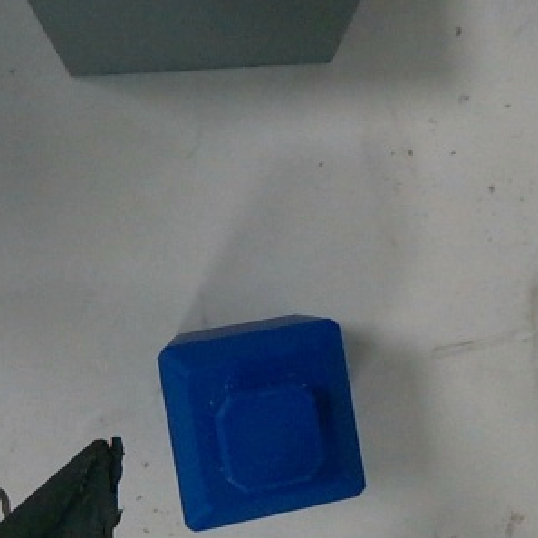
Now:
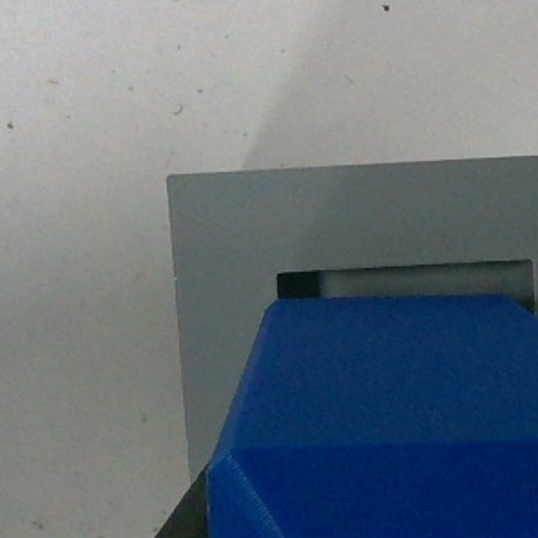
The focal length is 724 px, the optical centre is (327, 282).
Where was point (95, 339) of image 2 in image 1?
out of view
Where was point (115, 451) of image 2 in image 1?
out of view
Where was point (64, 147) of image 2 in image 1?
out of view
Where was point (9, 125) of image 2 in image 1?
out of view
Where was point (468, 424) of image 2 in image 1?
on the gripper
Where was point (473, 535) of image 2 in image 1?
on the gripper
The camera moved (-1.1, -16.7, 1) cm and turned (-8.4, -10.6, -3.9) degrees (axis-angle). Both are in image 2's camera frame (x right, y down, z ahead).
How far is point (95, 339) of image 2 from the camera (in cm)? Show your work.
In image 1: out of view, so can't triangulate
Estimated depth: about 22.3 cm
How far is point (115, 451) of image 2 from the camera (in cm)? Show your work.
In image 1: out of view, so can't triangulate
Estimated depth: about 22.6 cm
